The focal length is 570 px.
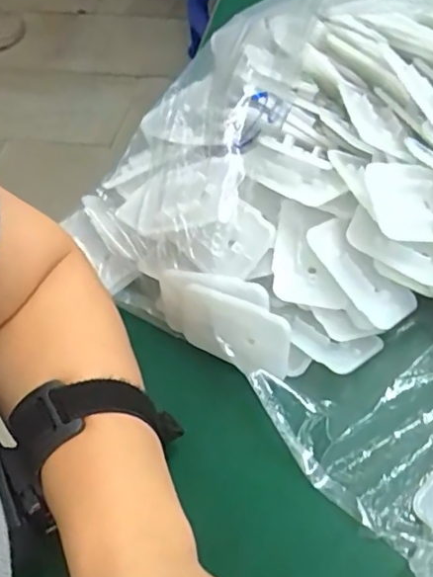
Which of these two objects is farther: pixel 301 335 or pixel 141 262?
pixel 141 262

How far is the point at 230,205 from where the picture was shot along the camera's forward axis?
1.078 ft

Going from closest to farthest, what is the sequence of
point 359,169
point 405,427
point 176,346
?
1. point 405,427
2. point 359,169
3. point 176,346

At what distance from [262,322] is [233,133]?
109mm

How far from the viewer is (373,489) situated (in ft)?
0.881

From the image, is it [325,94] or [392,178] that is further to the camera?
[325,94]

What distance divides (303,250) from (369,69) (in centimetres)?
12.1

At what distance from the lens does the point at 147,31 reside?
1.727 metres

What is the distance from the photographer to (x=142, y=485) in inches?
9.69

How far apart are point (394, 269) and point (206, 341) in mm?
115

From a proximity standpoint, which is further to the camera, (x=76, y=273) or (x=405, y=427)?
(x=76, y=273)

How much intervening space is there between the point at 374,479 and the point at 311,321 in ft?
0.310

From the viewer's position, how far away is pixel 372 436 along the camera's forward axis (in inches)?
11.20

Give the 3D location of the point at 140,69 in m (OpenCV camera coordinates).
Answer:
(-0.190, -0.574, 1.676)

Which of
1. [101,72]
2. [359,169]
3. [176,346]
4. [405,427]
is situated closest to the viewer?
[405,427]

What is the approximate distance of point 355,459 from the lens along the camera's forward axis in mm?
282

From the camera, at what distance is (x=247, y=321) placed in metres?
0.311

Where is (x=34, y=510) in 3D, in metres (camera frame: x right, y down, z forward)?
(-0.084, 0.105, 0.268)

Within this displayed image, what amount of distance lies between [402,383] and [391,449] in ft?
0.117

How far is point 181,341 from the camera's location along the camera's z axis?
1.156ft

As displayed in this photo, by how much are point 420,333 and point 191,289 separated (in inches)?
5.18

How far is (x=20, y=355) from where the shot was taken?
0.960 ft

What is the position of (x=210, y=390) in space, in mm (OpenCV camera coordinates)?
(-3, 61, 333)
